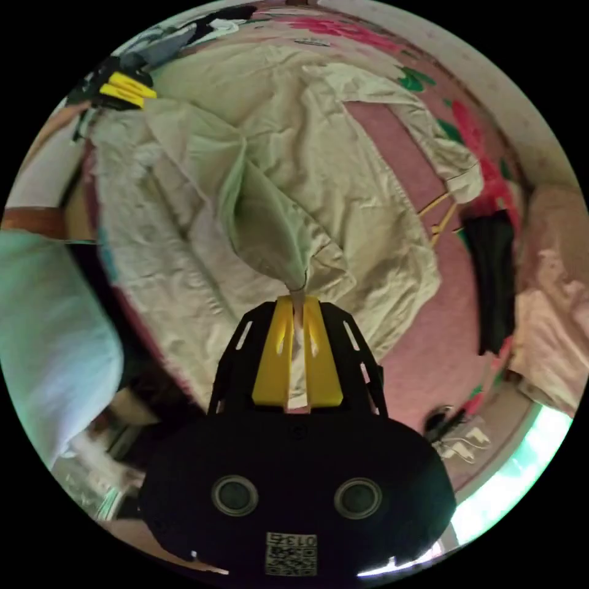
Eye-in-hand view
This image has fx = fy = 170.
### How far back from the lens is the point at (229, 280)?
19.0 centimetres

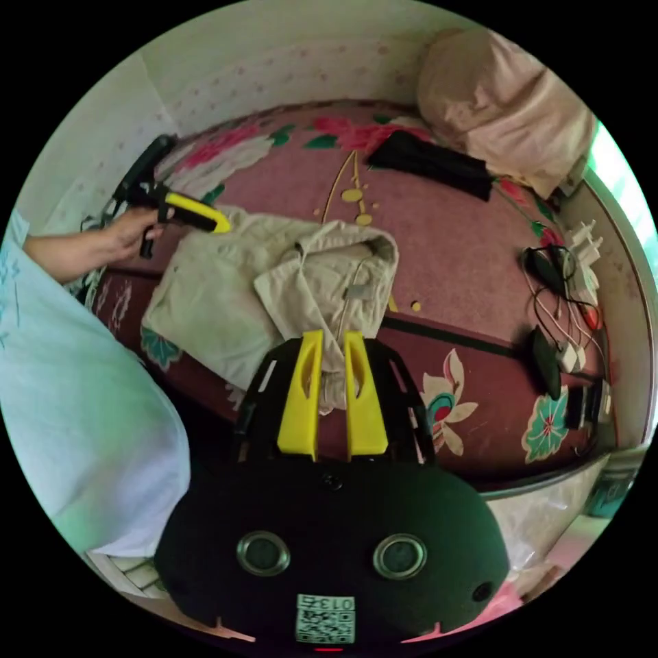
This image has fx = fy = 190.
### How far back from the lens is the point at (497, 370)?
21.6 centimetres

